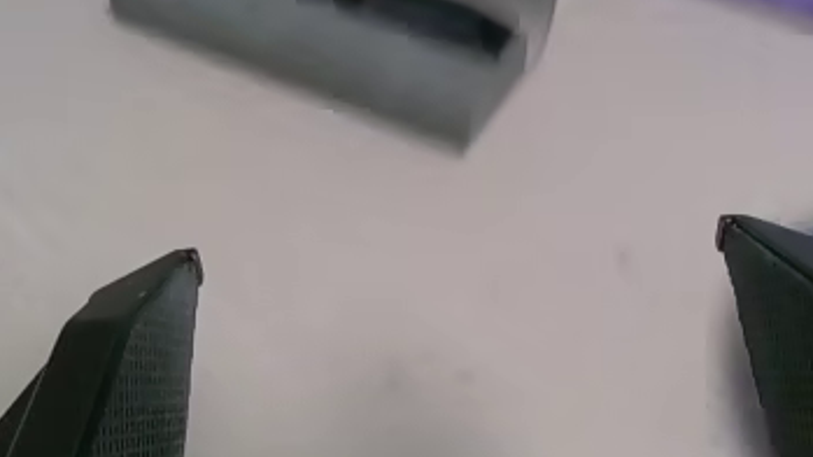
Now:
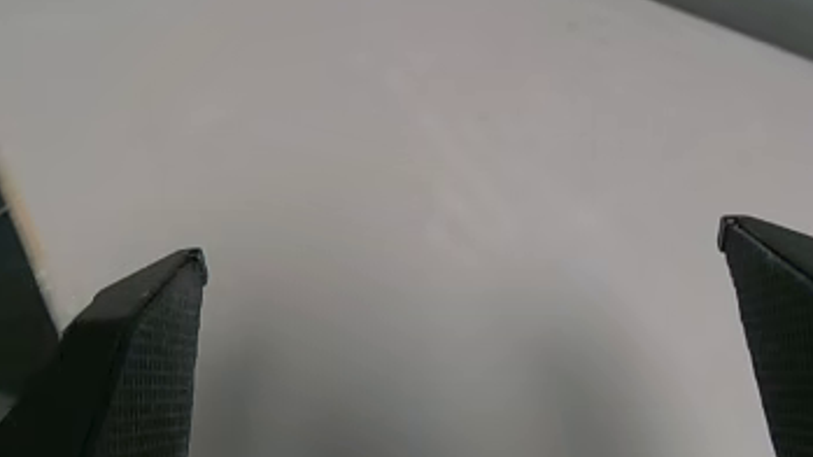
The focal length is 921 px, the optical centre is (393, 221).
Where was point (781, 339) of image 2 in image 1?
on the gripper
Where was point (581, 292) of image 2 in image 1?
hidden
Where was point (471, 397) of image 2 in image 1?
hidden
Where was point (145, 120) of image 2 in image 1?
out of view
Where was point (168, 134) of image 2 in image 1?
out of view
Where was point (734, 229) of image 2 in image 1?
on the gripper
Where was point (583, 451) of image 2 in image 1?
out of view
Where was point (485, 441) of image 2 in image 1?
out of view
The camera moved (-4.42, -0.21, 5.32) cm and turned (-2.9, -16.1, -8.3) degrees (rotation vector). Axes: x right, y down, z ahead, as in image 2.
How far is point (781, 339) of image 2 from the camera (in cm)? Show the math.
In image 1: it moves with the camera, so can't triangulate
Depth by eye ≈ 11.1 cm
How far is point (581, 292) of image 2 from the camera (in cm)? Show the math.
In image 1: hidden, so can't triangulate
Depth by eye ≈ 22.1 cm
